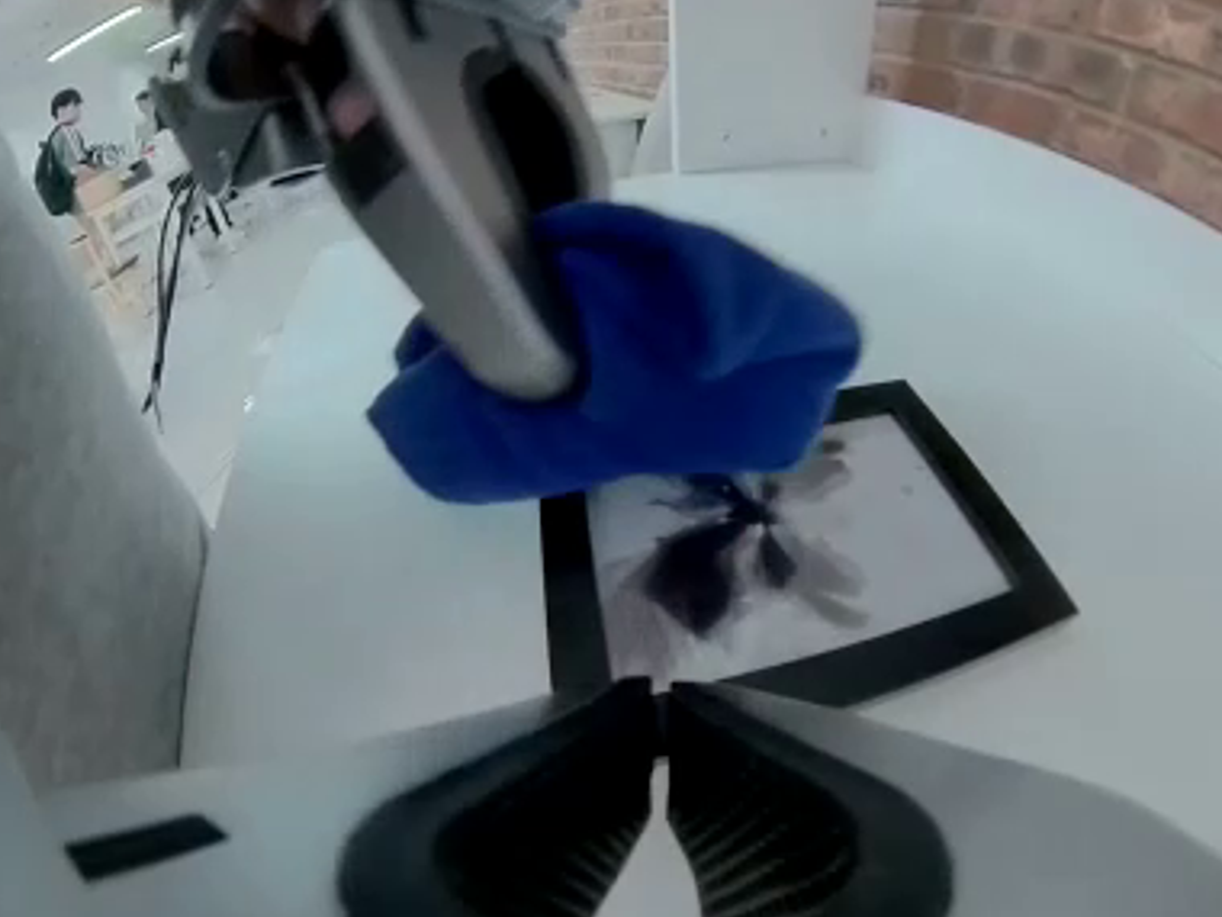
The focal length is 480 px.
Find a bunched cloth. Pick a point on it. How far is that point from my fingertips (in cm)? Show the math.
Where the fingertips would meet: at (638, 664), depth ≈ 10.7 cm
Bunched cloth: at (635, 355), depth ≈ 10.7 cm
Ahead = object depth − fingertip depth = 10.7 − 10.7 = 0.0 cm
Right of the fingertips ≈ -0.1 cm
Down from the fingertips ≈ -7.1 cm
Distance = √(ahead² + right² + down²) = √(0.0² + (-0.1)² + (-7.1)²) = 7.1 cm
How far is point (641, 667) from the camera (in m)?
0.133
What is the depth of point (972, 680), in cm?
12.8
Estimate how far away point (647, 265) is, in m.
0.100
